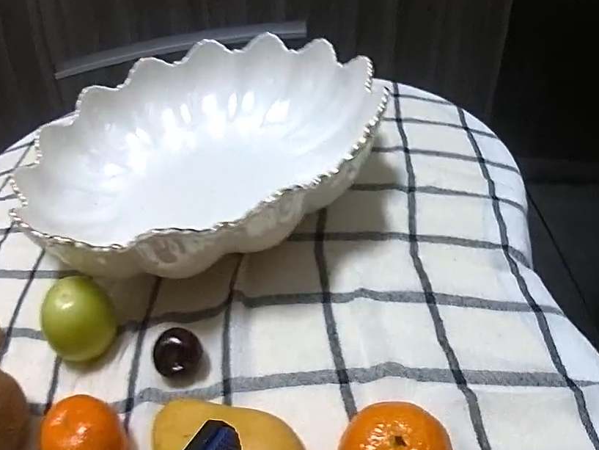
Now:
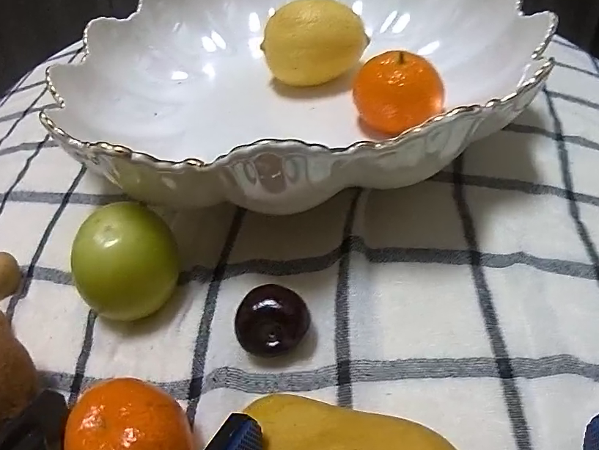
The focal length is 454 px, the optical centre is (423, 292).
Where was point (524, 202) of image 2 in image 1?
[371, 248]
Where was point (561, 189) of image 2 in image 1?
[405, 233]
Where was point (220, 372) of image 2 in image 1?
[144, 392]
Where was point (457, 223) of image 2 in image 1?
[315, 271]
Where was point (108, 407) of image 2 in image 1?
[69, 411]
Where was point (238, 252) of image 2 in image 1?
[157, 308]
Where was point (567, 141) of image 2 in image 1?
[417, 191]
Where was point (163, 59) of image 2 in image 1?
[99, 156]
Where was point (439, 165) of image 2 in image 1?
[287, 230]
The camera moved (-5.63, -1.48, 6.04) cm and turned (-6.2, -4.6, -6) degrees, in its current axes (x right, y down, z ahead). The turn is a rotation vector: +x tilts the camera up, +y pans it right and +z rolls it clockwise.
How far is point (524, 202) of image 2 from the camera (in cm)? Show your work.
In image 1: (371, 248)
Lens distortion: small
With the camera's turn undone = (371, 248) rotated by (6.2, 4.6, 6) degrees = (415, 195)
Disparity in x = 415 - 524 = -109 px
Pixels from centre = 415 - 423 = -8 px
Depth = (focal length * move right - pixels from centre * move ahead) / disparity = (454 * (-5.63) - (-8) * 6.04) / (-109) = (-2556.02 - (-48.32)) / (-109) = -2507.7 / (-109) = 23.0 cm
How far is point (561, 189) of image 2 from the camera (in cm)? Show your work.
In image 1: (405, 233)
Lens distortion: too large to triangulate
Depth by eye ≈ 23.1 cm
